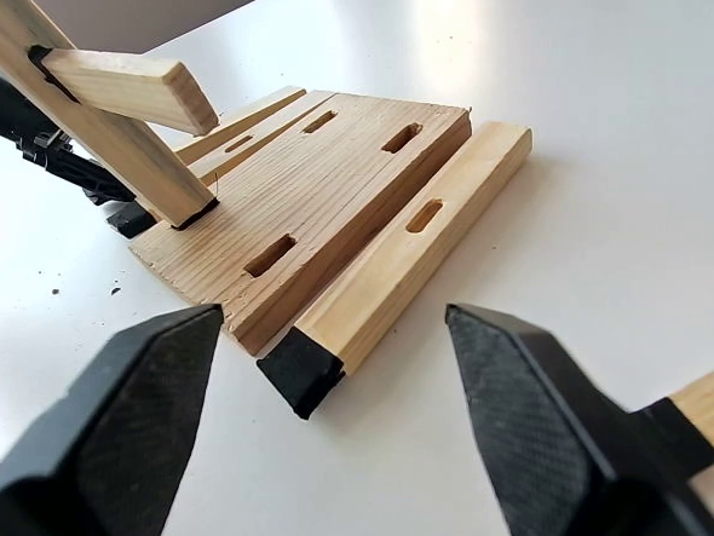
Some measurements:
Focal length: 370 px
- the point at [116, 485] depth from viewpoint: 57 millimeters.
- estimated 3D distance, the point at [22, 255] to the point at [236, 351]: 256 millimeters.
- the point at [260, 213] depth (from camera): 224 millimeters.
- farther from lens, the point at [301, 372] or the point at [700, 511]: The point at [301, 372].
